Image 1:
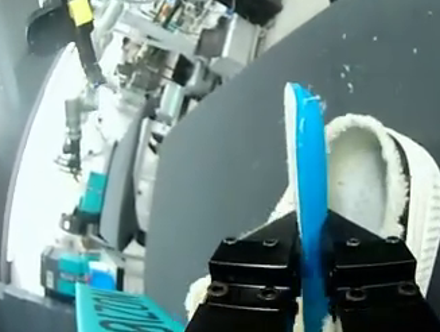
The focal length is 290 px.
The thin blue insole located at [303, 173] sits 94 millimeters from the camera.
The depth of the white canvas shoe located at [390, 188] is 112 millimeters.
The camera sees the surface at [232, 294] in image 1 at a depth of 79 millimeters.
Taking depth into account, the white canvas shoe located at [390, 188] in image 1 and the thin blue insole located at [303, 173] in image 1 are 52 millimeters apart.
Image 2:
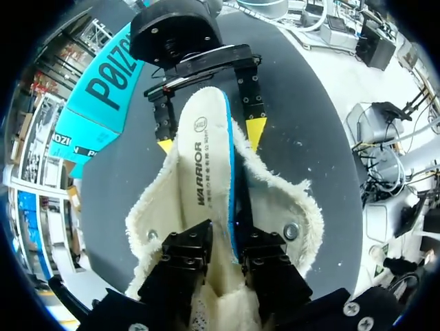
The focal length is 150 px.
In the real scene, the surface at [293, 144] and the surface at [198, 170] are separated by 111 millimeters, point to point.
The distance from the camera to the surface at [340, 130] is 140 millimeters.
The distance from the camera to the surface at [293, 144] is 152 millimeters.
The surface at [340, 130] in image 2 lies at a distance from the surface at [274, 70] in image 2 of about 134 millimeters.
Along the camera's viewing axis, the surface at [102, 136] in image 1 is 4691 millimeters out.
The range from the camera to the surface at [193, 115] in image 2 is 124 millimeters.
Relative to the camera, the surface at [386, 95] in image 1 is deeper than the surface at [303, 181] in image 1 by 76 millimeters.
